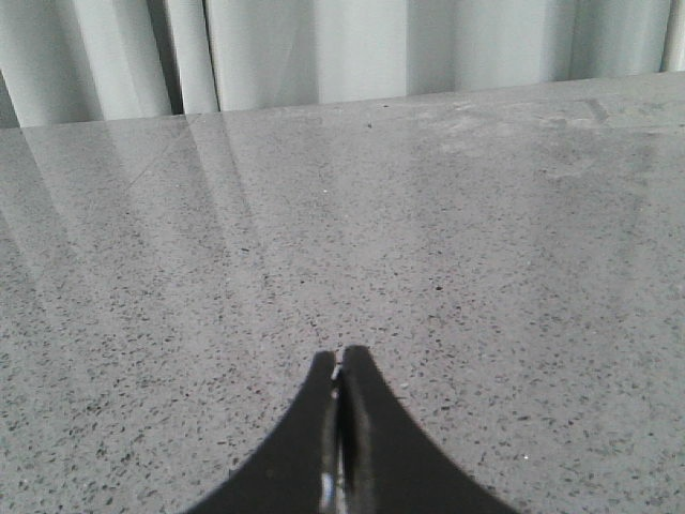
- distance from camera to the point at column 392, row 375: 22.2 centimetres
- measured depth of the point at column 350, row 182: 41.3 centimetres
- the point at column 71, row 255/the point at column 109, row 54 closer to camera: the point at column 71, row 255
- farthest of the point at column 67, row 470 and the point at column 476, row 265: the point at column 476, row 265
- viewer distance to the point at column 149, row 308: 28.2 centimetres
